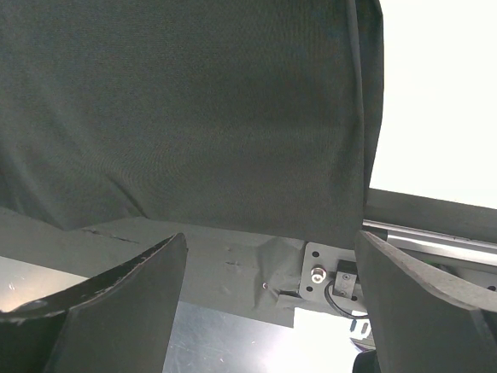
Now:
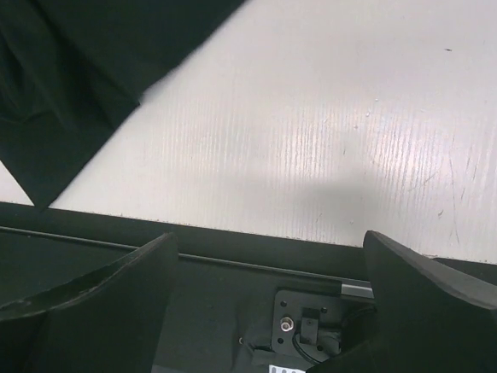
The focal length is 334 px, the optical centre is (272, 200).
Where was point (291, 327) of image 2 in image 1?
[323, 278]
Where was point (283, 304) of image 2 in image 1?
[315, 254]
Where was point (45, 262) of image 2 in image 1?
[32, 193]
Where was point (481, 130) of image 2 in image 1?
out of view
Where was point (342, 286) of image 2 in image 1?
[388, 237]
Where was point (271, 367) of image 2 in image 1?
[297, 309]
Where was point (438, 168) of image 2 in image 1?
out of view
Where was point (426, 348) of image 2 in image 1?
on the gripper
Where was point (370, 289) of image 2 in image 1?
[421, 244]
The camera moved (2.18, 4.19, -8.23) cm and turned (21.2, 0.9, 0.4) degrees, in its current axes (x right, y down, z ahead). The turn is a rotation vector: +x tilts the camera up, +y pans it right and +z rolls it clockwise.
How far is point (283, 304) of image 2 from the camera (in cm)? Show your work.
Same point in image 1: (315, 254)
Lens distortion: small
Without the rotation = (315, 254) rotated by (-21.2, -0.9, -0.4) degrees = (316, 395)
Disparity in y = 395 − 304 = 91 px
Pixels from centre = 395 − 200 = 195 px
Depth = (focal length × move down − pixels from centre × move ahead) ÷ disparity = (334 × 4.19 − 195 × (-8.23)) ÷ 91 = (1399.46 − (-1604.85)) ÷ 91 = 3004.31 ÷ 91 = 33.0 cm
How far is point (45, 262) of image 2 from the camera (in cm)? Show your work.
Same point in image 1: (32, 193)
Lens distortion: small
Without the rotation = (32, 193) rotated by (-21.2, -0.9, -0.4) degrees = (8, 324)
Disparity in y = 324 − 262 = 62 px
Pixels from centre = 324 − 200 = 124 px
Depth = (focal length × move down − pixels from centre × move ahead) ÷ disparity = (334 × 4.19 − 124 × (-8.23)) ÷ 62 = (1399.46 − (-1020.52)) ÷ 62 = 2419.98 ÷ 62 = 39.0 cm
